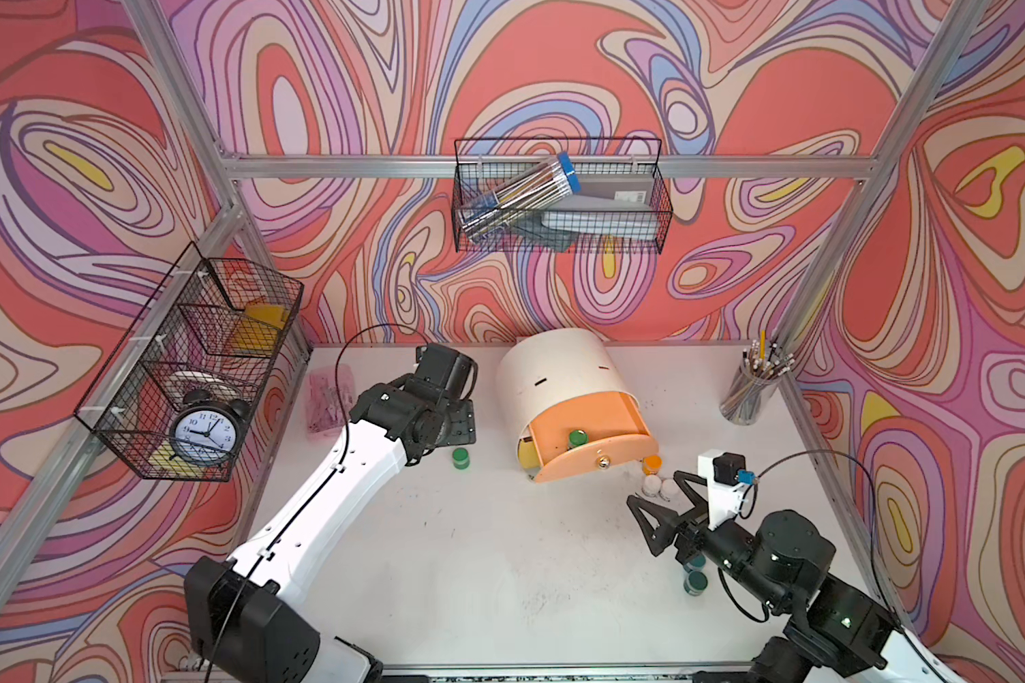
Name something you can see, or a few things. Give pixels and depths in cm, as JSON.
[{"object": "pencil holder cup", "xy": [762, 365], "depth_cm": 96.5}]
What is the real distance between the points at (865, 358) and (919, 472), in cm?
24.3
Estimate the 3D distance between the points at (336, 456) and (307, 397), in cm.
69.3
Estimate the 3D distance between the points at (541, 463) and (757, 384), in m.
0.49
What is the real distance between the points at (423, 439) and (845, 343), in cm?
92.1
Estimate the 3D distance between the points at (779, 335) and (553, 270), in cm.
59.7
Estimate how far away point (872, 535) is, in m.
0.96
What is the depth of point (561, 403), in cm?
80.4
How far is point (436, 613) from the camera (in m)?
0.86
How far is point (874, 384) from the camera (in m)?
0.94
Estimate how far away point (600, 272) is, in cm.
111.5
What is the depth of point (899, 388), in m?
0.88
